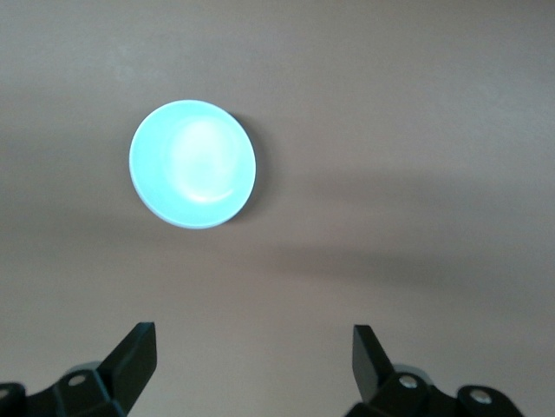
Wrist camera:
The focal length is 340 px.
Input: How far from the camera would you say the blue bowl at (193,163) is (inches)? Return JSON.
Output: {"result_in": 13.8}
Input: How far from the camera would you say the point at (88,302) is (inches)? Return JSON.
Output: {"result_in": 15.7}
Input: How far from the camera would you say the point at (31,239) is (inches)? Return JSON.
Output: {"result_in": 15.0}
Input: How far from the camera would you say the point at (250,24) is (inches)? Return JSON.
Output: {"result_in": 12.5}
Input: How far from the camera would you say the point at (509,340) is (inches)? Return JSON.
Output: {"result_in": 15.3}
